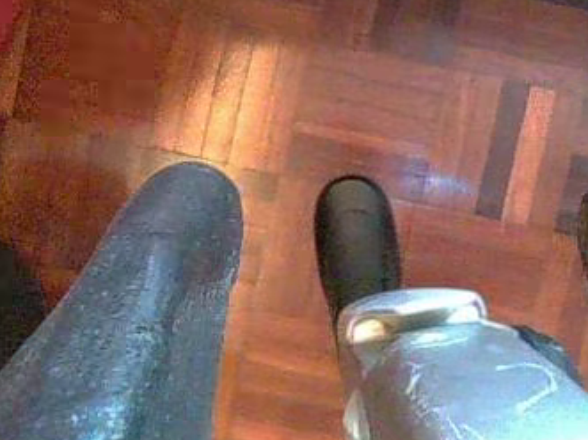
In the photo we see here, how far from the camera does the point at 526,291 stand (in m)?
0.66

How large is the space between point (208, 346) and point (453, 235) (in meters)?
0.60

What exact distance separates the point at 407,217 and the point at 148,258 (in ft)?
1.97

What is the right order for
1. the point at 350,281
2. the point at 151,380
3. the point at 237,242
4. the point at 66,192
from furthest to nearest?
the point at 66,192
the point at 350,281
the point at 237,242
the point at 151,380

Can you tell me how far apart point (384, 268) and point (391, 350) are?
339 mm

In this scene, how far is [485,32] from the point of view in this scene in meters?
0.63

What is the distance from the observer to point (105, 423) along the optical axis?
5.9cm

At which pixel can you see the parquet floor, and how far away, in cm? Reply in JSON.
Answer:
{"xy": [372, 77], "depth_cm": 64.4}

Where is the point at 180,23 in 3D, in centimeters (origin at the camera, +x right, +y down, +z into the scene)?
(-10.6, -18.1, 65.4)

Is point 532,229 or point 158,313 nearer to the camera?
point 158,313

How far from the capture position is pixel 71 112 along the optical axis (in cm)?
67.7

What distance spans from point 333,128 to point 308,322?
7.19 inches

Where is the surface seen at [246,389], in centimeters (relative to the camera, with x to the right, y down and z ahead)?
(-4.6, 15.9, 69.3)

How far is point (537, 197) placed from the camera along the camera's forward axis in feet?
2.12

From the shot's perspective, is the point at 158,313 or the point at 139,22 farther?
the point at 139,22

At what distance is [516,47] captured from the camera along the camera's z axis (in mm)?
629

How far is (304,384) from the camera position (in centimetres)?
68.5

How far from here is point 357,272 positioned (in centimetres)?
59.5
